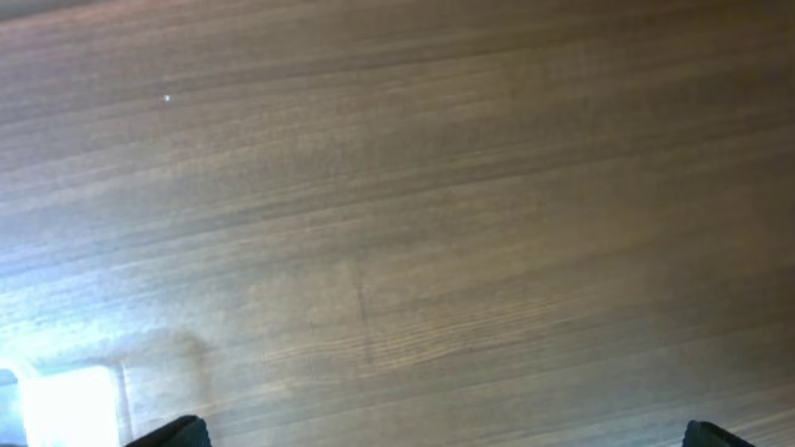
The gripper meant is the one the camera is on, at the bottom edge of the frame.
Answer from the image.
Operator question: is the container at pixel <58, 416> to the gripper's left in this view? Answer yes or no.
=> Yes.
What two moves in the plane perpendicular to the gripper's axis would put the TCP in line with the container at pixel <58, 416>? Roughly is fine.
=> Left by 32 cm, then down by 20 cm.
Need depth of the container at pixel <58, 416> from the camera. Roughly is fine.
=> 39 cm.
